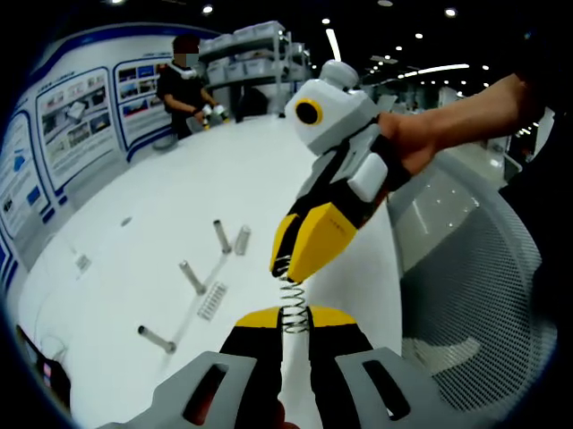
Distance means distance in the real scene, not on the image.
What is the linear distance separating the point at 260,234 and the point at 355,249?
155 mm

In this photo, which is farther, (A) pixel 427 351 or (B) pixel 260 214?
(B) pixel 260 214

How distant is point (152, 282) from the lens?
0.749 ft

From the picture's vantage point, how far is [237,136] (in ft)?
3.048

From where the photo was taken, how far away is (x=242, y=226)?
30.7 cm

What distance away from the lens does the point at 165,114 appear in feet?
6.015

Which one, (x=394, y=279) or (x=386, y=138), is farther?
(x=394, y=279)

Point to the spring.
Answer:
(290, 295)

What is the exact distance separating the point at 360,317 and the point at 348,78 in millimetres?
252

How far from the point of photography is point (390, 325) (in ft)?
0.569

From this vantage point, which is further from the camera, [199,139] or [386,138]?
[199,139]

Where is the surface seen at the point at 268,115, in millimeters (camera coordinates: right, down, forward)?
(-198, -959, 1568)

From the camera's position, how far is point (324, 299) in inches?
8.39

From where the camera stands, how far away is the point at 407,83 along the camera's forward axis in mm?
4015

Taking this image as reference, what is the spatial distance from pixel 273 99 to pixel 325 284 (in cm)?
241.8

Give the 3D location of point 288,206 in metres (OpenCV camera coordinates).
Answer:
(-0.001, -0.024, 0.370)

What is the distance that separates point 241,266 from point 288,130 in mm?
895

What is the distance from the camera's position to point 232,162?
0.595m
